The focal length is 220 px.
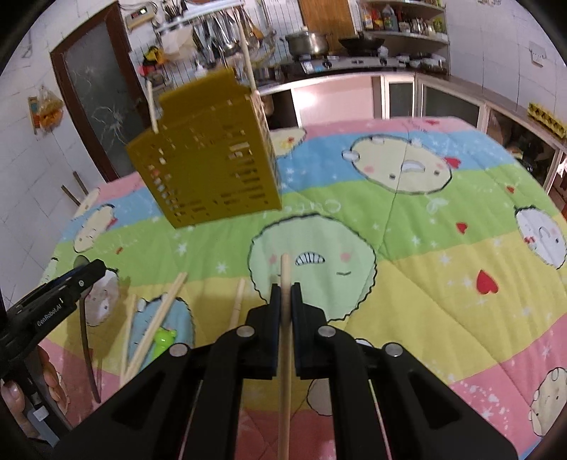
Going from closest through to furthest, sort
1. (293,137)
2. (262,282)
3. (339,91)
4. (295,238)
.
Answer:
1. (262,282)
2. (295,238)
3. (293,137)
4. (339,91)

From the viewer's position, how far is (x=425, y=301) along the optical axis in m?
0.138

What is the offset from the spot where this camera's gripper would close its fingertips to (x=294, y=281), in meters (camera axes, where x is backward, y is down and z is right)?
(-0.050, 0.004, 0.007)

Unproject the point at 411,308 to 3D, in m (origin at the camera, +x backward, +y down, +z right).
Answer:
(-0.138, 0.058, 0.097)

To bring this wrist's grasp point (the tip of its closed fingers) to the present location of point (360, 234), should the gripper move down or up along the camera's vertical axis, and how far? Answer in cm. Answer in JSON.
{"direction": "up", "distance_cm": 3.4}

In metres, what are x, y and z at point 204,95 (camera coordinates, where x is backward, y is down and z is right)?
(-0.216, -0.167, -0.097)

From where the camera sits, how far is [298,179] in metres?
0.277

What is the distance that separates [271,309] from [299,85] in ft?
3.603

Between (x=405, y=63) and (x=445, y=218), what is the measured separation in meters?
1.906

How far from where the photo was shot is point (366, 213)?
0.211 metres

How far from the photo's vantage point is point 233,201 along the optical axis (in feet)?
0.795

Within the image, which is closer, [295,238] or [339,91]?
[295,238]

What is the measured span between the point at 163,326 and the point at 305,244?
0.523 ft

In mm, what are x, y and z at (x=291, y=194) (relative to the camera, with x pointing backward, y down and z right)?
(-258, -45, 9)

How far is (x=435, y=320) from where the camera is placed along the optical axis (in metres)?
0.125

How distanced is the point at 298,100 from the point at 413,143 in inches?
34.87

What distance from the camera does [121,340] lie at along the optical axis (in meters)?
0.165

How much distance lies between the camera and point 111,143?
1151mm

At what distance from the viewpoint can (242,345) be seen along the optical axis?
0.218 ft

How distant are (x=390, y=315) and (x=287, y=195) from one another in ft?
0.579

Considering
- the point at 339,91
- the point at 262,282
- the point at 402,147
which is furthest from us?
the point at 339,91

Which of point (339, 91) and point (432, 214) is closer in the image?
point (432, 214)

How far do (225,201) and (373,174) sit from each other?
181mm

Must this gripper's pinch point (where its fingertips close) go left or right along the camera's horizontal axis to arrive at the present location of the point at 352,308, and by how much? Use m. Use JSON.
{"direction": "right", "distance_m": 0.050}

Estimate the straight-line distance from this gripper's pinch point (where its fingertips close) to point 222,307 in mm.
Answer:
77

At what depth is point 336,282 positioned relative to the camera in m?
0.170

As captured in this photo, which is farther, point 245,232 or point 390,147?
point 390,147
